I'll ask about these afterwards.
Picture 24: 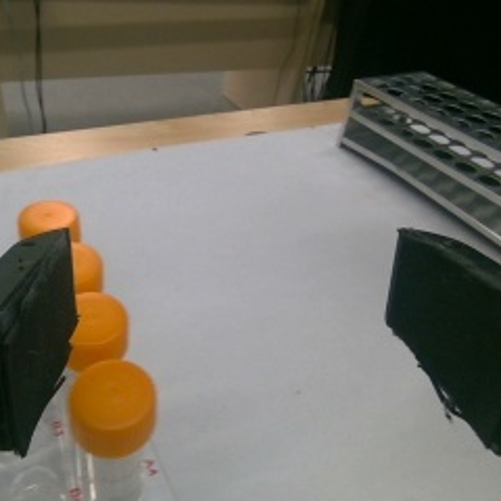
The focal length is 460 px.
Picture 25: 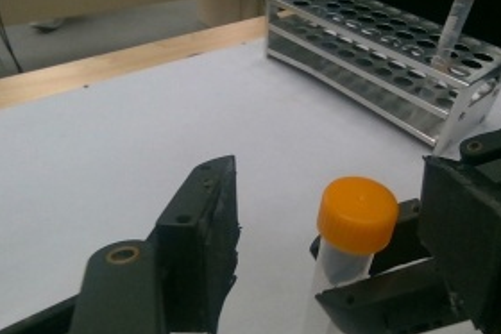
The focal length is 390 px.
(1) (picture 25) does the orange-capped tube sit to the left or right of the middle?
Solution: right
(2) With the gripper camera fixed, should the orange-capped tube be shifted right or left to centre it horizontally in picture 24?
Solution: right
